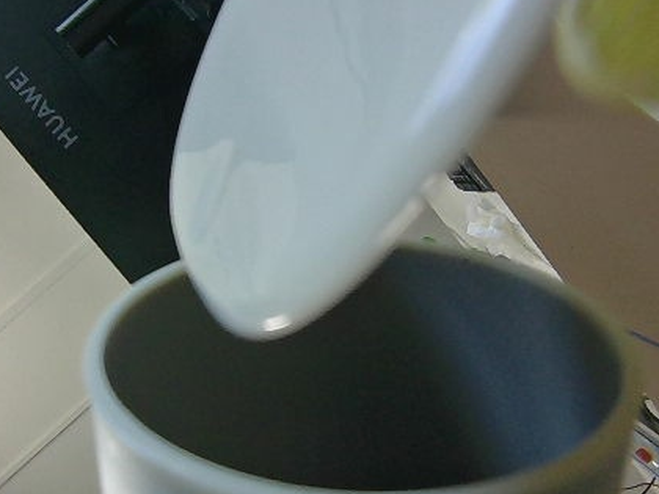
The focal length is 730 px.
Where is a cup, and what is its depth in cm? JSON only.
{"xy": [424, 444], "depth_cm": 14.4}
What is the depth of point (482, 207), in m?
1.17
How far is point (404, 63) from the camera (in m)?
0.09
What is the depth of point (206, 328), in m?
0.13
